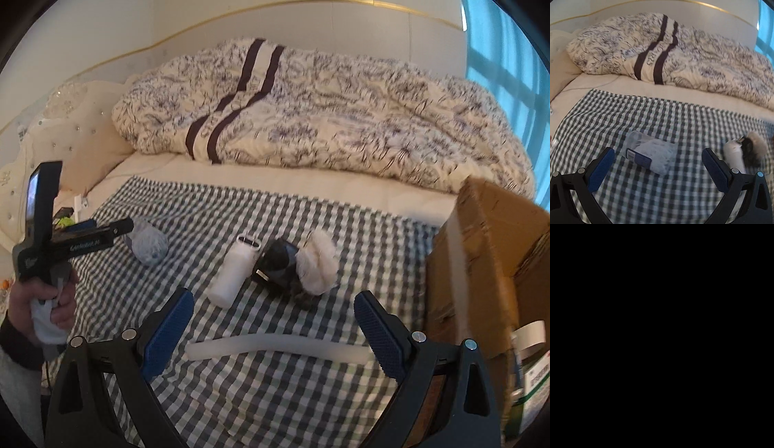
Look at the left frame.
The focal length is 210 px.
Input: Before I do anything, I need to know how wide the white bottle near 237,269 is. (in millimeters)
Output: Something like 36 millimeters.
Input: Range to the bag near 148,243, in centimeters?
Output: Looks like 30.5 centimeters.
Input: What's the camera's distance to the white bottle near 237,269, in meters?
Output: Somewhere near 0.257 meters.
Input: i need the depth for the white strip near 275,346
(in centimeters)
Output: Somewhere near 21.3 centimeters.
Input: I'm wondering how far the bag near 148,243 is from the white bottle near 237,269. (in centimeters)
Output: 16.9 centimeters or so.
